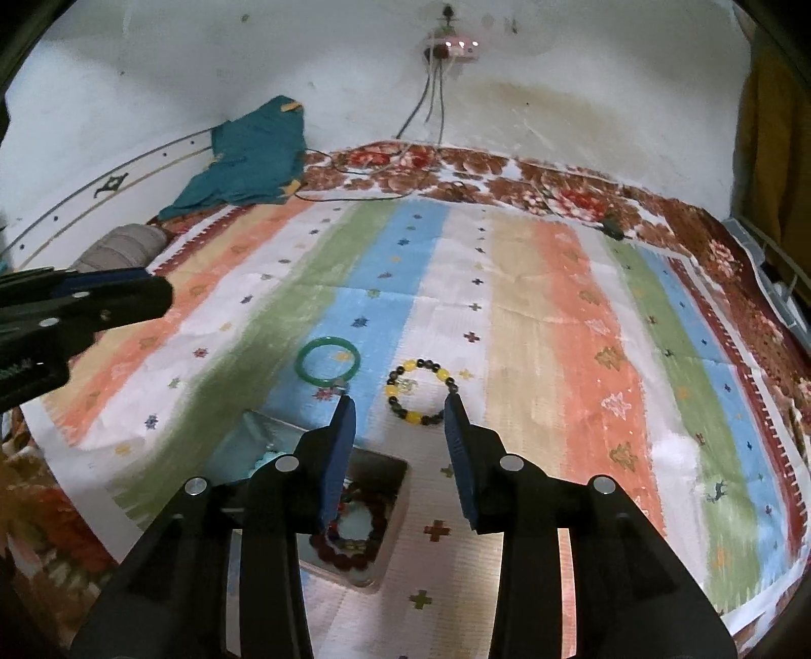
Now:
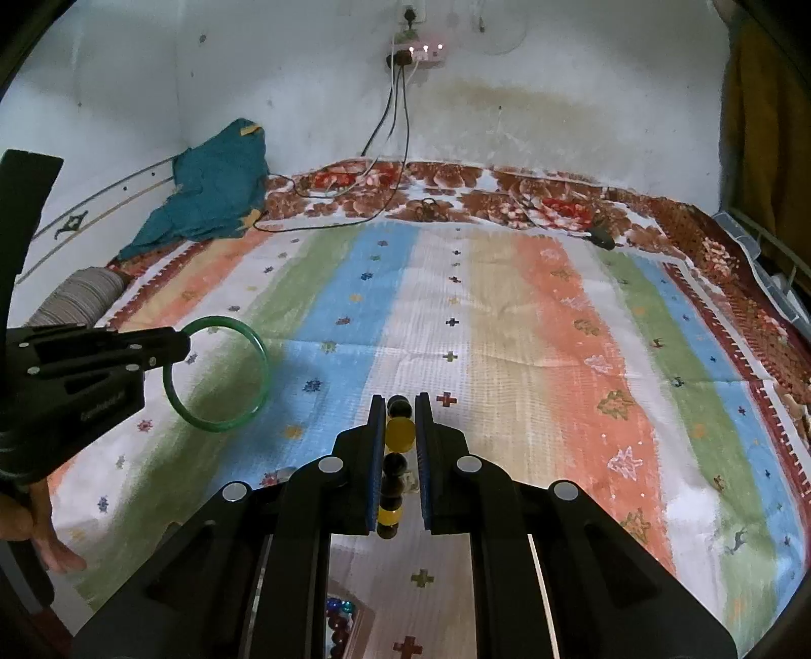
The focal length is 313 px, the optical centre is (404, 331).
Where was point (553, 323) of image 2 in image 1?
[561, 291]
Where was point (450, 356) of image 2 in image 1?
[475, 307]
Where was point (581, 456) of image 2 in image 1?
[578, 391]
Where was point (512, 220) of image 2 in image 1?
[532, 206]
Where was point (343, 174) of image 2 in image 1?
[379, 153]
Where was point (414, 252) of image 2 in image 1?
[445, 226]
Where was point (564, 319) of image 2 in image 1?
[571, 290]
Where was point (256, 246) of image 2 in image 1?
[300, 212]
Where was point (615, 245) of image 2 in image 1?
[624, 236]
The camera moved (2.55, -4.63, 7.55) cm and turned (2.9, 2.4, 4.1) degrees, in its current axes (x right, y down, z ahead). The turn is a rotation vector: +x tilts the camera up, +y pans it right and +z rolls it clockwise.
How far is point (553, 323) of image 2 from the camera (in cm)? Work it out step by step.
Same point in image 1: (561, 291)
Lens distortion: too large to triangulate
Depth: about 38.9 cm
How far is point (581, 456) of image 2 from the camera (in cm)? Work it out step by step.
Same point in image 1: (578, 391)
Lens distortion: too large to triangulate
Depth: about 24.2 cm
